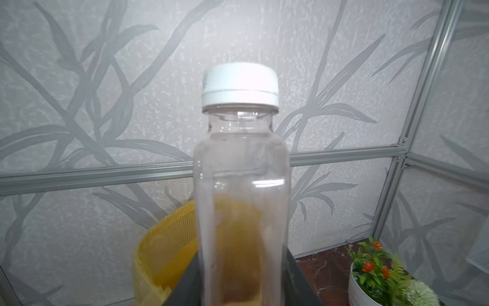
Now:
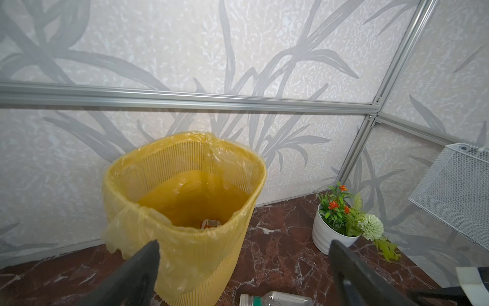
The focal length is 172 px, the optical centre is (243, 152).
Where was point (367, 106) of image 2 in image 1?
[392, 149]
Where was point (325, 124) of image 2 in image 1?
[348, 170]
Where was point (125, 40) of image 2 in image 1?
[157, 126]
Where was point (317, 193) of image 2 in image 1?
[350, 245]
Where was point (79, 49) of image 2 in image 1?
[123, 138]
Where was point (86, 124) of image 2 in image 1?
[124, 195]
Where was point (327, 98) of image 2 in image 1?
[345, 145]
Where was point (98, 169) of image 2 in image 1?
[131, 233]
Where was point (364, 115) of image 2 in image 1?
[391, 157]
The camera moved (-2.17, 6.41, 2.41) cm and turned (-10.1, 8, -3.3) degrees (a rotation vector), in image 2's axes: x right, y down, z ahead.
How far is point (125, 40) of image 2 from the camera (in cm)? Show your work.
Match in image 1: (157, 126)
Lens distortion: small, but non-square pixels can throw off triangulation
Depth ≈ 32.7 cm
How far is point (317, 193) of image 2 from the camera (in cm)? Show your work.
Match in image 1: (350, 245)
Lens distortion: small, but non-square pixels can throw off triangulation
Depth ≈ 78.9 cm
